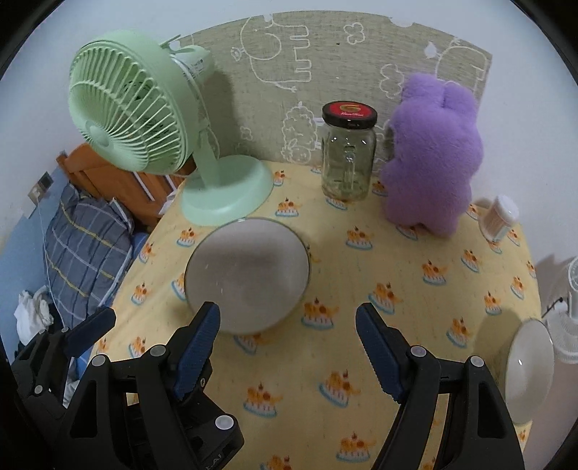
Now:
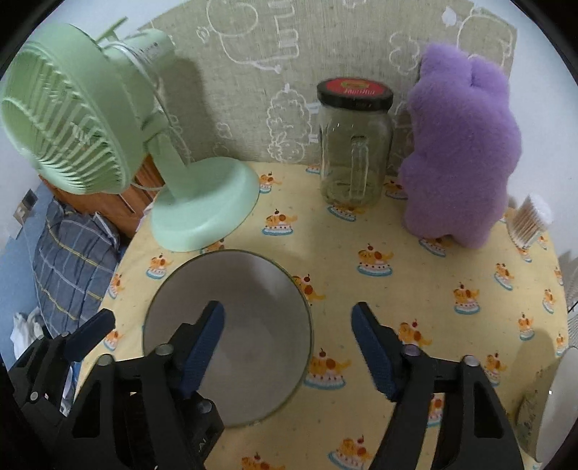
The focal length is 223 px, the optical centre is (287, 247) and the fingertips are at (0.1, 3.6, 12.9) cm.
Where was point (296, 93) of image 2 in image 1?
[307, 109]
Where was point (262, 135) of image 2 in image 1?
[277, 139]
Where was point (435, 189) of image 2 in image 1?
[409, 187]
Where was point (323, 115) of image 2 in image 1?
[326, 129]
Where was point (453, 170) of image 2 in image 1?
[422, 173]
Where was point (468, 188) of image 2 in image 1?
[434, 186]
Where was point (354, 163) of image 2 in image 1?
[346, 165]
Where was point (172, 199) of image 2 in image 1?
[202, 185]
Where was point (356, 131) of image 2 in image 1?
[348, 142]
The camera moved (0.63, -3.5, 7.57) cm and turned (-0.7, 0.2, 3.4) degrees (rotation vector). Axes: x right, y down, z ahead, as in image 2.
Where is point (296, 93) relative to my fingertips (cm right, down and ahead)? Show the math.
In image 1: (307, 109)
Lens distortion: too large to triangulate
Depth by eye ≈ 23.1 cm
Right of the camera ≈ 1.2 cm
Down from the camera ≈ -19.4 cm
From the fingertips = (right, down, depth) - fingertips = (1.2, -19.4, 23.1) - (0.1, 3.6, 12.9) = (1.1, -23.0, 10.2) cm
Would closing now pinch that exact spot? no
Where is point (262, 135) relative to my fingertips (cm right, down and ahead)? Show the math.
In image 1: (277, 139)
Lens distortion: small
With the camera's turn undone = (277, 139) rotated by (0.7, -0.2, -3.4) degrees = (270, 136)
Disparity in x = 270 - 262 = 8 px, too small to triangulate
Depth by eye ≈ 29.9 cm
Right of the camera ≈ -3.7 cm
Down from the camera ≈ -16.6 cm
From the fingertips = (right, down, depth) - fingertips = (-3.7, -16.6, 29.9) - (0.1, 3.6, 12.9) = (-3.8, -20.2, 17.0) cm
Would closing now pinch that exact spot? no
